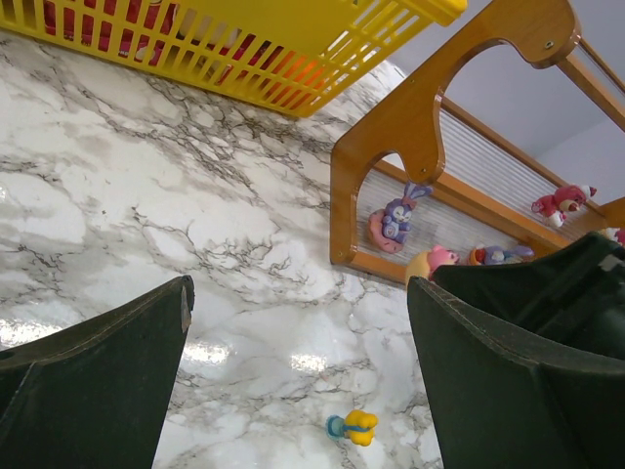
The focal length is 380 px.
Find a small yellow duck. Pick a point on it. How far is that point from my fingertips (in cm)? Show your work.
Where the fingertips would meet: pixel (298, 287), depth ≈ 14.9 cm
Small yellow duck: pixel (356, 425), depth ≈ 35.6 cm
Forward = object depth - fingertip depth = 35.6 - 14.9 = 20.7 cm
Right of the fingertips ≈ 4.6 cm
Down from the fingertips ≈ 15.6 cm
Distance = √(forward² + right² + down²) = √(20.7² + 4.6² + 15.6²) = 26.3 cm
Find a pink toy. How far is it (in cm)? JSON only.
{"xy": [567, 199], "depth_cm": 47.1}
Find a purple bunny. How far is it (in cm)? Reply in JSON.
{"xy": [397, 212], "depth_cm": 48.6}
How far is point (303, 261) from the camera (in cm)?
44.9
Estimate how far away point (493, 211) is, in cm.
42.7
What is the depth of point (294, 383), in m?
0.386
